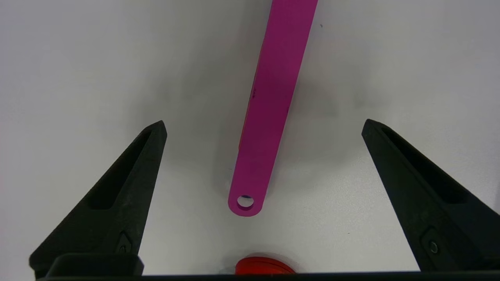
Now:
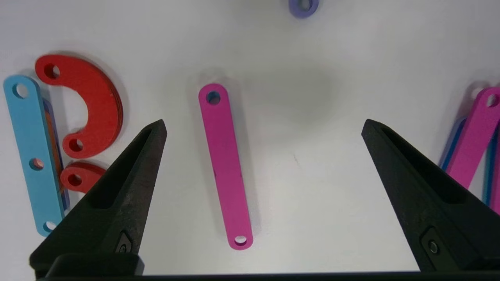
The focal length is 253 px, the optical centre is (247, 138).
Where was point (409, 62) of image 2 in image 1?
out of view
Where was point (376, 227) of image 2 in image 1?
out of view
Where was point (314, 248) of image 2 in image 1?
out of view
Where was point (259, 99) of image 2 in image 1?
out of view
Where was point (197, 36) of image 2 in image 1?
[397, 239]
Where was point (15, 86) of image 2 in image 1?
out of view
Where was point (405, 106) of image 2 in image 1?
out of view
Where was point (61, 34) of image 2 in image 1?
[255, 237]
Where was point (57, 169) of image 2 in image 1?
out of view
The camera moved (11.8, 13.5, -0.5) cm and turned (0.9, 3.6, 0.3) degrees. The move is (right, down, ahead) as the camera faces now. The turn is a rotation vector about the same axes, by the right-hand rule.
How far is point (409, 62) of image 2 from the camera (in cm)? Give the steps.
Match in image 1: out of view, so can't triangulate
Depth ≈ 17.6 cm
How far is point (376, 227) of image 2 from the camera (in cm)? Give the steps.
Match in image 1: out of view, so can't triangulate
Depth ≈ 21.0 cm
